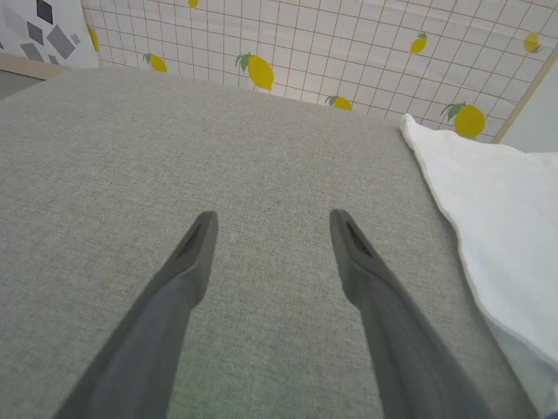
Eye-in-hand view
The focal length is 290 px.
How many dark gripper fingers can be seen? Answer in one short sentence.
There are two dark gripper fingers.
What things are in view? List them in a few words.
Grey surface, white cloth, lemon-patterned panel, gripper
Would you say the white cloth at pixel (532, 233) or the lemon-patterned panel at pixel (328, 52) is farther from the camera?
The lemon-patterned panel.
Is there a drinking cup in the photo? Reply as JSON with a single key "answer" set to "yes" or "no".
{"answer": "no"}
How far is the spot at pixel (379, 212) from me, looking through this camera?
21.2 cm.
